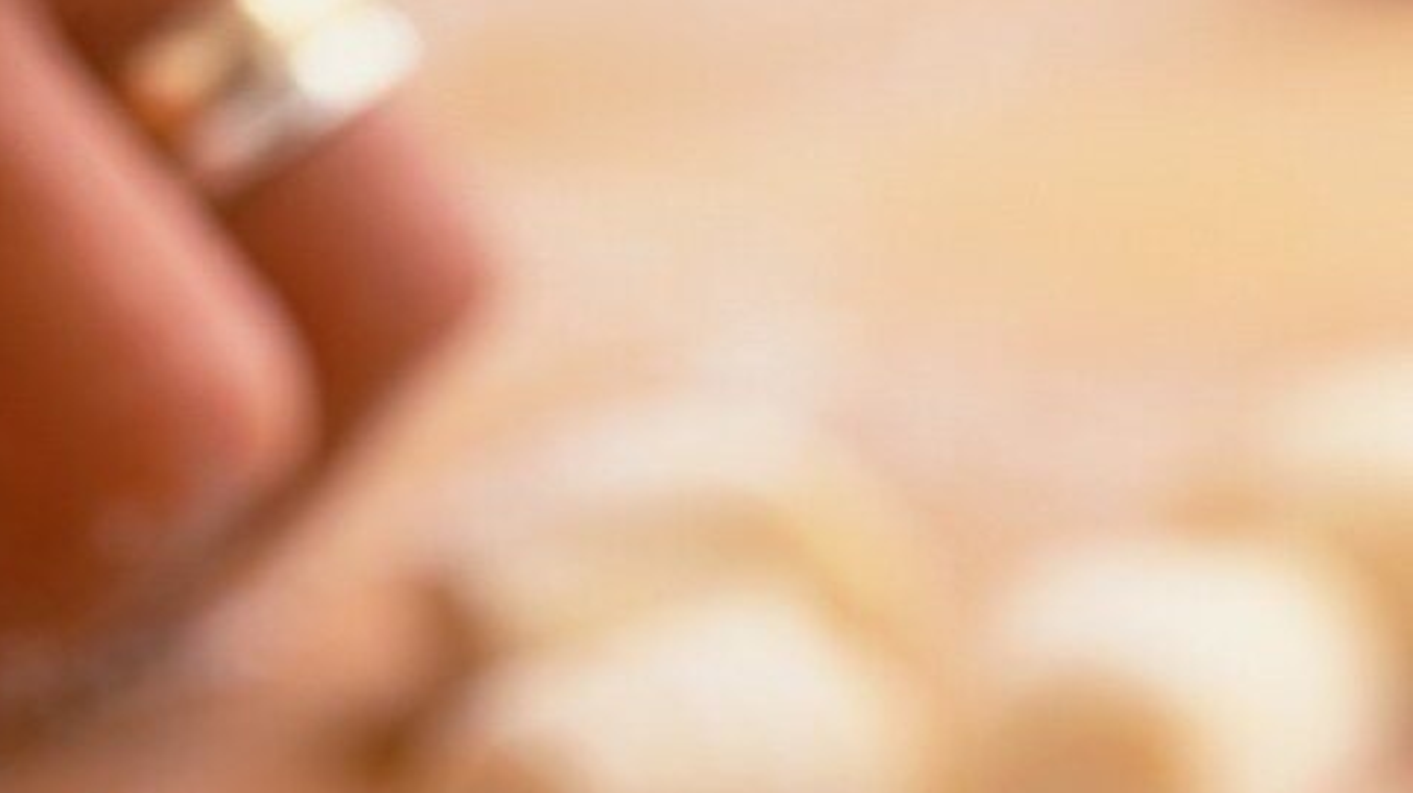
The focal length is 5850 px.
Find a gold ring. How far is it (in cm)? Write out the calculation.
Position in the image: (265, 69)
Endpoints: (148, 133), (386, 1)
Size in the image = sqrt((386 - 148)**2 + (133 - 1)**2) = 272 px
Actual size ~ 2.1 cm
Distance = focal length * actual size / size in the image = 5850 * 2.1 / 272 = 45.2 cm
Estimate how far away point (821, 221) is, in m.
0.567
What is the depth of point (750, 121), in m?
0.585
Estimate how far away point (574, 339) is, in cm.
54.7
